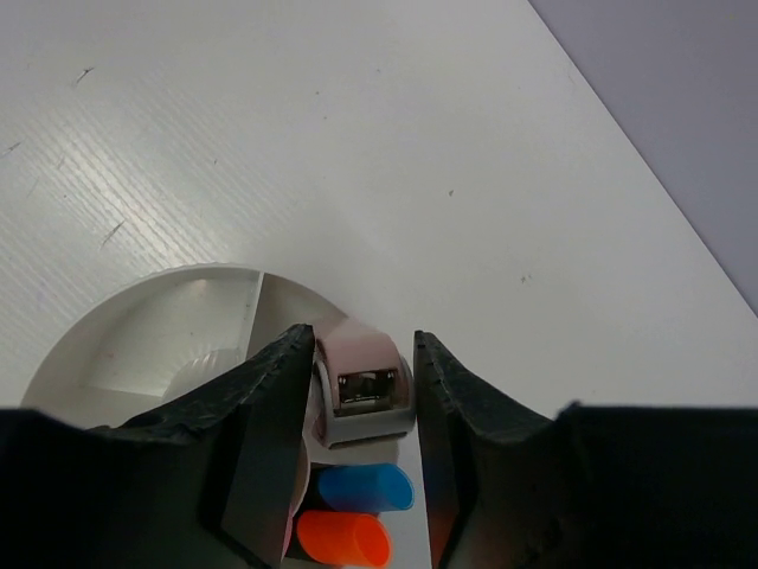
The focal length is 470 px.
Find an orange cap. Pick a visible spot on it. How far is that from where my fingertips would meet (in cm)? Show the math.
Where the fingertips would meet: at (360, 340), depth ≈ 14.9 cm
Orange cap: at (335, 538), depth ≈ 18.3 cm
Ahead = object depth - fingertip depth = 18.3 - 14.9 = 3.4 cm
Right of the fingertips ≈ -1.1 cm
Down from the fingertips ≈ 8.2 cm
Straight-line distance = √(ahead² + right² + down²) = √(3.4² + (-1.1)² + 8.2²) = 8.9 cm
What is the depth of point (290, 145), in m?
0.28
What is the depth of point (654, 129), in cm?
33.8
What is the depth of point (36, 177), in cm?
24.6
